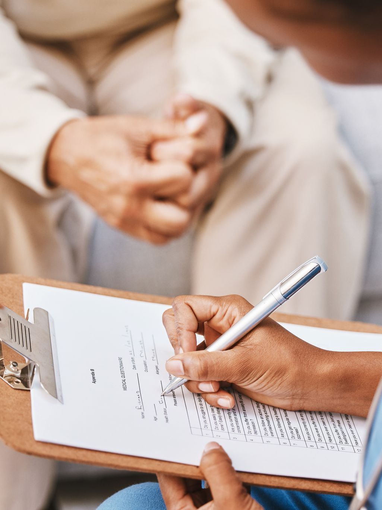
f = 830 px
Quick question, how long is the silver pen at <262, 309>? Give it in centimeters. -> 12.6 cm.
What's the overall length of the pen clip at <298, 269>? Give it in centimeters. -> 4.2 cm.
Determine whether the silver pen at <262, 309> is wider than 2 cm. -> No.
how far the silver pen at <262, 309> from the pen clip at <298, 269>
Give it in centimeters. -> 3.3 cm.
